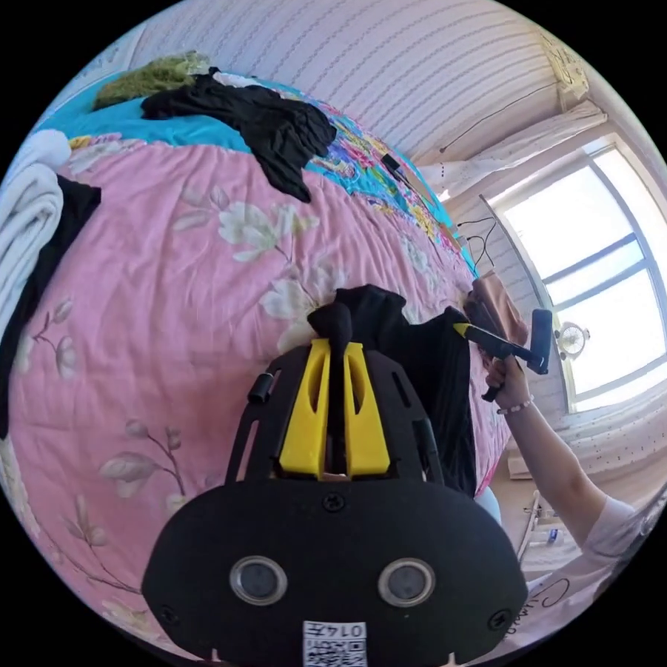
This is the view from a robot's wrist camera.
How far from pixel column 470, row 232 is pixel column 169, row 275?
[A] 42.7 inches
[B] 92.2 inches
B
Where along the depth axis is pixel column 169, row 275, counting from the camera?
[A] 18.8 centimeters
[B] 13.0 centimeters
A
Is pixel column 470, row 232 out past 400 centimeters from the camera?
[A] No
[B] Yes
A
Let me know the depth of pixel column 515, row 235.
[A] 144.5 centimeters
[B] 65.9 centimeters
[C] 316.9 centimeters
A
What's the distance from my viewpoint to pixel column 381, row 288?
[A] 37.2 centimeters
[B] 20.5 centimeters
A
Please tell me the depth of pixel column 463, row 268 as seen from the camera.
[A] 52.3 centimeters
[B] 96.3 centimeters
B
